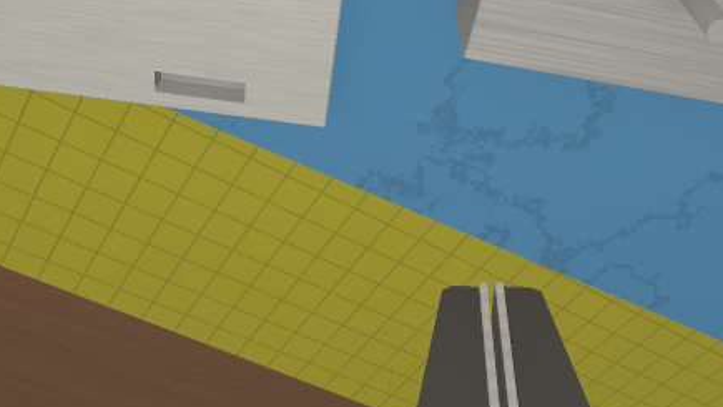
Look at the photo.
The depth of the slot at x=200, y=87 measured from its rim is 0.8 centimetres.
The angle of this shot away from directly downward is 40°.
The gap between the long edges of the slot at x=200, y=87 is 0.7 centimetres.
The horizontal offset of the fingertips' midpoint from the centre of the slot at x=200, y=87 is 8.4 centimetres.
